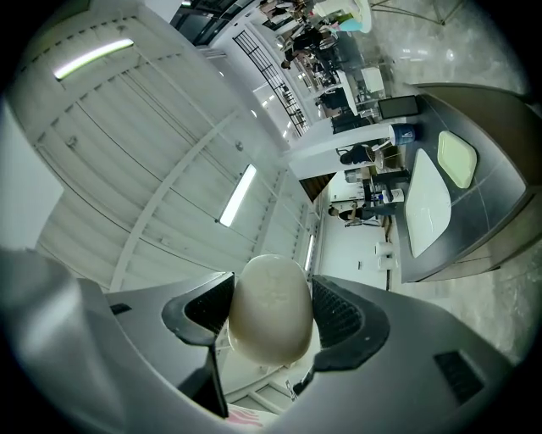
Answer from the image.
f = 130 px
> Depth of the surface at [318, 180] from the viewer?
a. 452 cm
b. 948 cm
a
> Can you measure the surface at [284, 249] to the surface at [249, 251]?
a. 70 cm
b. 132 cm
b
> Which one's further back, the surface at [228, 139] or the surface at [284, 249]?
a. the surface at [228, 139]
b. the surface at [284, 249]
b
> i need the depth for the surface at [249, 251]
a. 238 cm
b. 504 cm
a
> Work out how far the surface at [228, 139] is from the surface at [199, 168].
a. 115 cm
b. 80 cm
b
> Report the depth value at the surface at [333, 101].
a. 571 cm
b. 386 cm
c. 261 cm
d. 176 cm
c
> So how much further back is the surface at [335, 226] than the surface at [199, 168], then?
a. 334 cm
b. 521 cm
c. 812 cm
a
